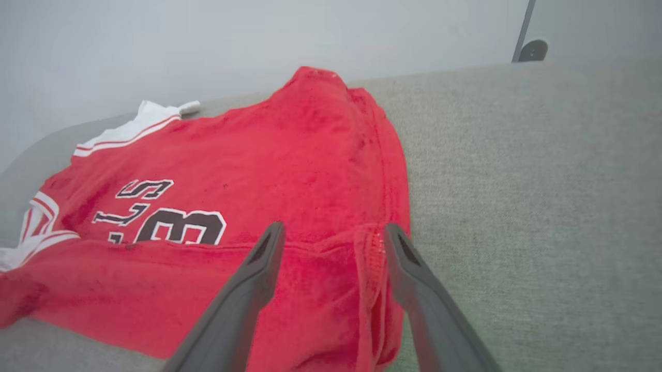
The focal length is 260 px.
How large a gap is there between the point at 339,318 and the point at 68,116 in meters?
1.056

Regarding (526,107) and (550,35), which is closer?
(526,107)

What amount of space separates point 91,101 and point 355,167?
86.4 centimetres

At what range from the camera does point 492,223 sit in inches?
6.07

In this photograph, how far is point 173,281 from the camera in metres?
0.172

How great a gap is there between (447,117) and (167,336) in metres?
0.267

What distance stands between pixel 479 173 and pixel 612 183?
0.079m

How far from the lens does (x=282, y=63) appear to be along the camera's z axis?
49.3 centimetres

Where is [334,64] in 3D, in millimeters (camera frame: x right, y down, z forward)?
(5, -264, 476)

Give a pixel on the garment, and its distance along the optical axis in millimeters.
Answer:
(258,155), 235 millimeters

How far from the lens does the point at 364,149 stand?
0.194m

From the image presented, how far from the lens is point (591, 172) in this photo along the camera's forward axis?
0.526 feet

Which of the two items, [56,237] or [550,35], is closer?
[56,237]

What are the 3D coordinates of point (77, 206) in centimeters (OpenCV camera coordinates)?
(-25.3, 0.2, 24.5)

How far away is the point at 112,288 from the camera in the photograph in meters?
0.180

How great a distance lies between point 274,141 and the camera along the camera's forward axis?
24.0 cm

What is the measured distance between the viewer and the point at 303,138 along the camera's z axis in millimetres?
224
